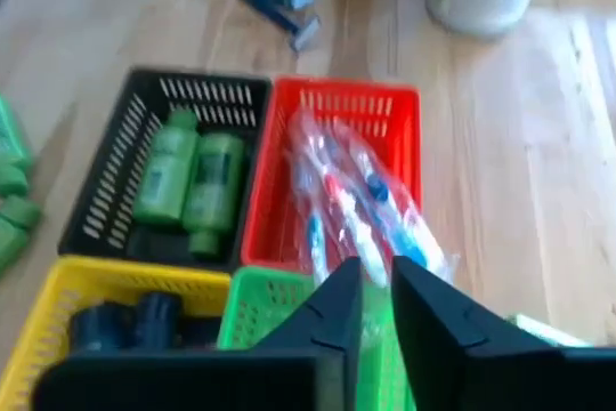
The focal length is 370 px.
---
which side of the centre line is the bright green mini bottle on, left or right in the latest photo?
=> left
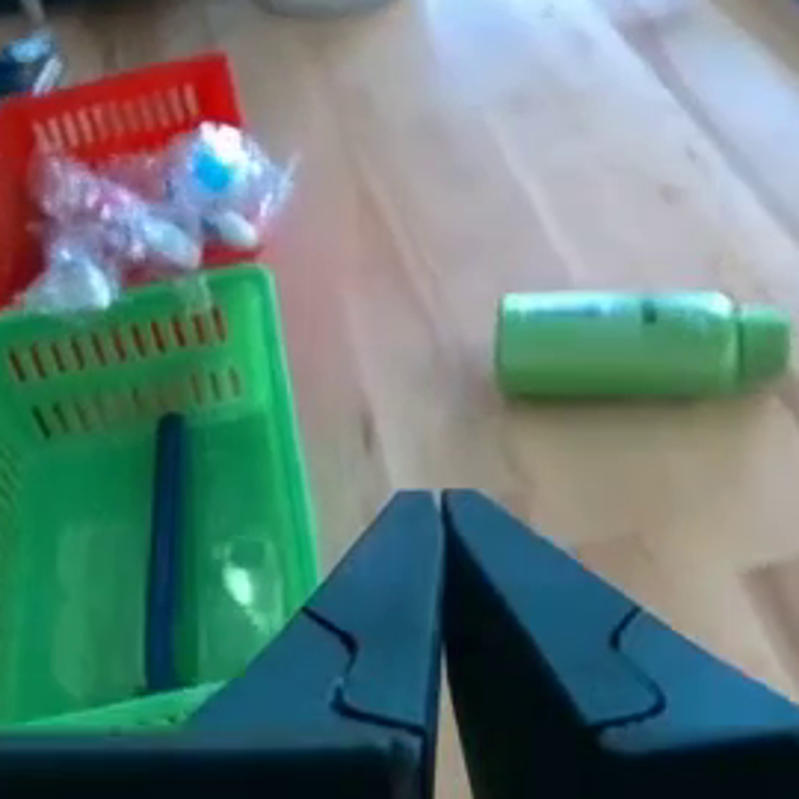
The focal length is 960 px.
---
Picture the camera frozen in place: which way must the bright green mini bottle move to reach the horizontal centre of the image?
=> left
